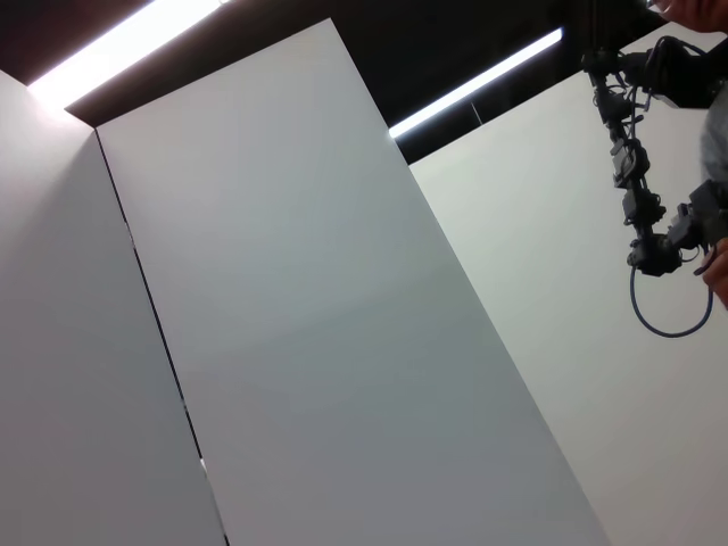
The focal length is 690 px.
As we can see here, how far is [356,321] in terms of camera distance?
95.6cm

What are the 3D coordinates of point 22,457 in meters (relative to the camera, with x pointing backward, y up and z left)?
(-0.700, -0.182, 0.334)

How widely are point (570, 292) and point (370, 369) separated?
4.192ft

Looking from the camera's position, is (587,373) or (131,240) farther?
(587,373)

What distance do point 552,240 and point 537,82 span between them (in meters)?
1.938

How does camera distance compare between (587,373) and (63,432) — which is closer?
(63,432)

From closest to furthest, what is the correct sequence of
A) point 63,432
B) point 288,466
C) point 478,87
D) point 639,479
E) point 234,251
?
1. point 63,432
2. point 288,466
3. point 234,251
4. point 639,479
5. point 478,87

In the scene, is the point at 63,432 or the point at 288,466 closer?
the point at 63,432

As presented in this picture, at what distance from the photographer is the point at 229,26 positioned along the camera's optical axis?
3.133 metres

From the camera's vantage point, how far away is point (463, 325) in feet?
2.986

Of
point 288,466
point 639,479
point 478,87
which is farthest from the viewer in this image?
point 478,87

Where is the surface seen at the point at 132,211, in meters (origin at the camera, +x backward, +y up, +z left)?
(-1.126, 0.105, 0.362)

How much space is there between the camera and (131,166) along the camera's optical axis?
3.789 ft

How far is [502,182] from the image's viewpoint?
7.459ft

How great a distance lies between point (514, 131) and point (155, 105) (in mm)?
1459

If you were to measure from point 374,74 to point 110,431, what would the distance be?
316.6cm

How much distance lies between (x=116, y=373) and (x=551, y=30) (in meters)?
3.689

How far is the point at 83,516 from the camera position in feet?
2.419

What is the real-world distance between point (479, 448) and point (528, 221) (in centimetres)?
143.6

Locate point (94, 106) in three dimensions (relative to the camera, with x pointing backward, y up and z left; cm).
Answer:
(-314.1, 76.3, 117.4)

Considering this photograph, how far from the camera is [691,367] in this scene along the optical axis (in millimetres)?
1886

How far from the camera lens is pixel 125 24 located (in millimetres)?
2632

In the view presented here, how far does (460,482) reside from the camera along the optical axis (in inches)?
33.55
